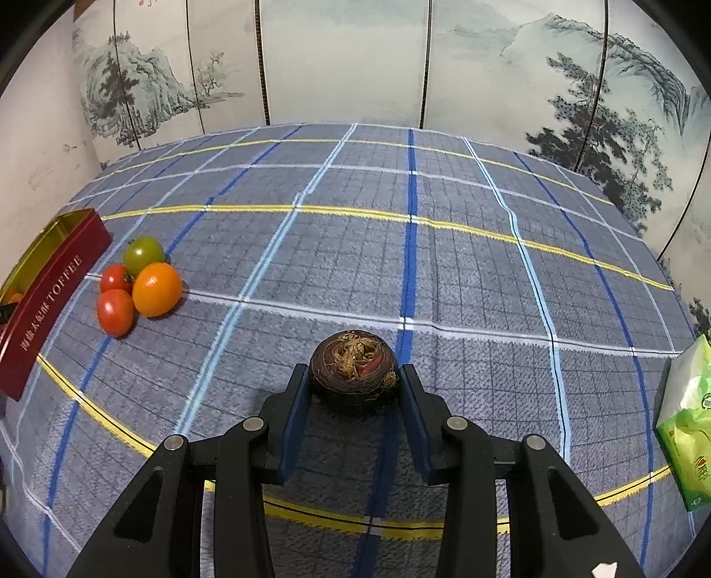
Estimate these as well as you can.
If someone pokes the left side of the orange seen at x=159, y=283 from the camera's perspective, does it slide farther or closer with respect to the dark brown round fruit seen at x=354, y=366?
closer
Loading items starting from the right side of the image, is the dark brown round fruit seen at x=354, y=366 loaded before or after the orange seen at x=159, y=283?
before
After turning the picture upside down, would the green tomato seen at x=144, y=251 end up nearer the top edge than the dark brown round fruit seen at x=354, y=366?
no
Reading the image from its top edge downward, does the green tomato seen at x=144, y=251 come after the dark brown round fruit seen at x=354, y=366?
no
